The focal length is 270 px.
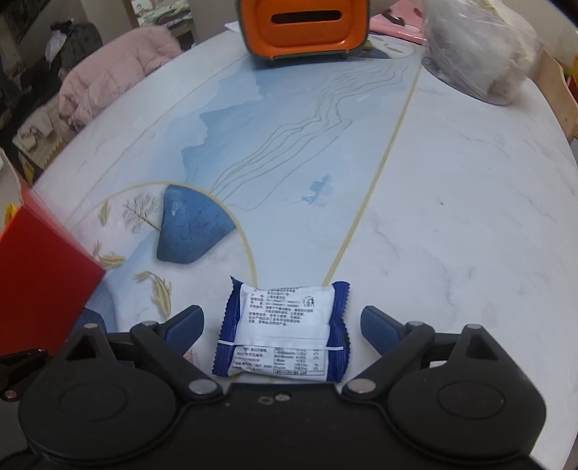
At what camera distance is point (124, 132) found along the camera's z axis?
1.026 feet

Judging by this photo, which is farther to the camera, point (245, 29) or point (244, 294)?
point (245, 29)

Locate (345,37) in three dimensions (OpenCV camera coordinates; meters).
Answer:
(0.094, -0.316, 0.308)

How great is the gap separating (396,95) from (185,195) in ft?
0.94

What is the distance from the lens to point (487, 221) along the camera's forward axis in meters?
0.19

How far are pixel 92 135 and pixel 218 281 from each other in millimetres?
366

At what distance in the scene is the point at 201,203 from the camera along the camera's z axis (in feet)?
0.75

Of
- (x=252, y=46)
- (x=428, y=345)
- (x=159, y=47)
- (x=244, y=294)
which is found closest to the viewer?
(x=428, y=345)

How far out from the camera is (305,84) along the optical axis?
311 mm

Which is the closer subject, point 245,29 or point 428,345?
point 428,345

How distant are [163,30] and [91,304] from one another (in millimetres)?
991

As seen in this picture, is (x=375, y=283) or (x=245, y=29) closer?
(x=375, y=283)

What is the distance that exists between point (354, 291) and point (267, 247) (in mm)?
72

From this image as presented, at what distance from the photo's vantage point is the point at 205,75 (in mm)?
362

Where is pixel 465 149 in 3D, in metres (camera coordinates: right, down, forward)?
(0.202, -0.107, 0.235)

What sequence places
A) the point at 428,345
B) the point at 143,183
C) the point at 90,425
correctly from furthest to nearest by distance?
the point at 143,183 > the point at 428,345 > the point at 90,425

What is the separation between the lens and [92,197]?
257 mm

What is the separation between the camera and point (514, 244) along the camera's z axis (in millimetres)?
177

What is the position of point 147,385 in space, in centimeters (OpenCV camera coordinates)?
(-3.3, 3.3, 5.2)

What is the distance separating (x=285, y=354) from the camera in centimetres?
14.9

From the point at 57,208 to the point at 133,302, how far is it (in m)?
0.21

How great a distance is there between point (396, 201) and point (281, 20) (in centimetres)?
30.1

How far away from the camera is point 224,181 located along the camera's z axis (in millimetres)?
239
